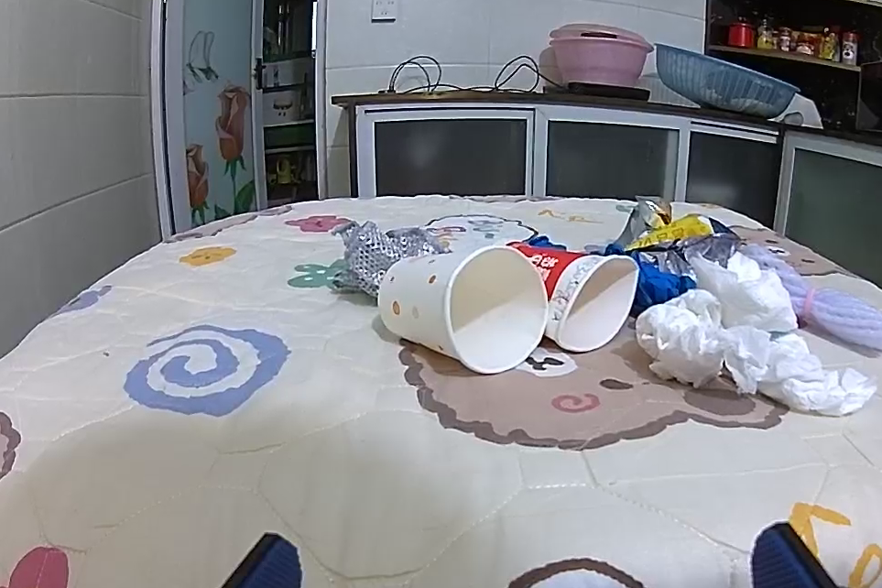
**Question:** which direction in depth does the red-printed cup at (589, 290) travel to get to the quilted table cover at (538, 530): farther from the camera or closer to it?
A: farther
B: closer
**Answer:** B

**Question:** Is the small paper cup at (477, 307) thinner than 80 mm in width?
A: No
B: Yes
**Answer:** B

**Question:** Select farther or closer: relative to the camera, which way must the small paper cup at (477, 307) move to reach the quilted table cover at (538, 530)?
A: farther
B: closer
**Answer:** B

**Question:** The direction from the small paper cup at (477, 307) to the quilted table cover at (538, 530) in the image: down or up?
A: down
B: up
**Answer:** A

